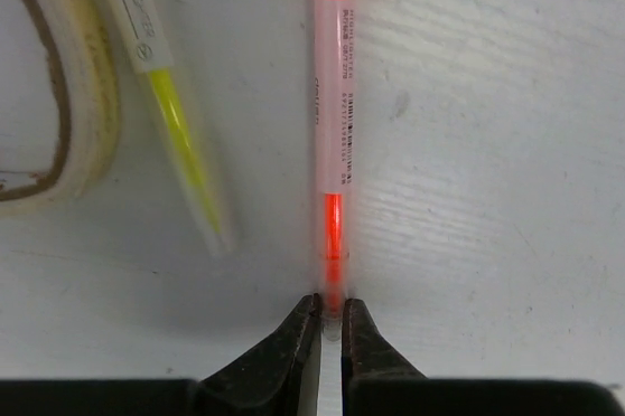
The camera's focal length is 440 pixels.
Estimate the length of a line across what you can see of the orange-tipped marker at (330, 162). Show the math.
True size ~ 1.0 cm
Endpoints: (317, 162), (352, 162)
Size in pixels = 352 - 317 = 35 px
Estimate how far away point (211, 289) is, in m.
0.14
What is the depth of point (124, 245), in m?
0.13
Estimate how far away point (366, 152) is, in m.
0.13
